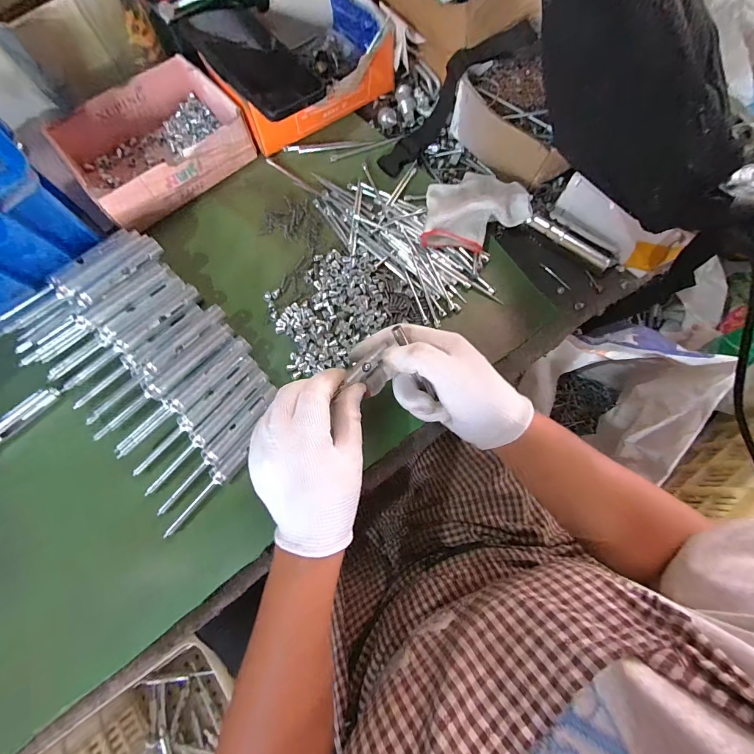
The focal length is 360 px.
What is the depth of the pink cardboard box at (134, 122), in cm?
40.4
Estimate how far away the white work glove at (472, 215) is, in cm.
37.9
